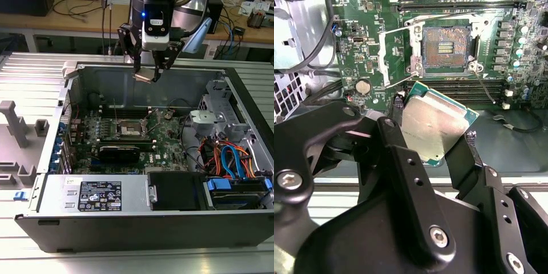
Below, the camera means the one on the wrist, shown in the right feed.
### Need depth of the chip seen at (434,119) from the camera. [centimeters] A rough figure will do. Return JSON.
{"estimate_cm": 15}

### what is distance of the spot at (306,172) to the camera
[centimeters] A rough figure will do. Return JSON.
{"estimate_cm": 7}

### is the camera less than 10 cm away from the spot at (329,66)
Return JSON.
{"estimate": false}

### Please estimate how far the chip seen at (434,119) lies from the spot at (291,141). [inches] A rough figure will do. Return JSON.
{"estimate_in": 4}

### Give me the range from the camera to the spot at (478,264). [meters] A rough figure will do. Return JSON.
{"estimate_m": 0.07}

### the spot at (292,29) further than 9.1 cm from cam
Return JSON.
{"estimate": true}

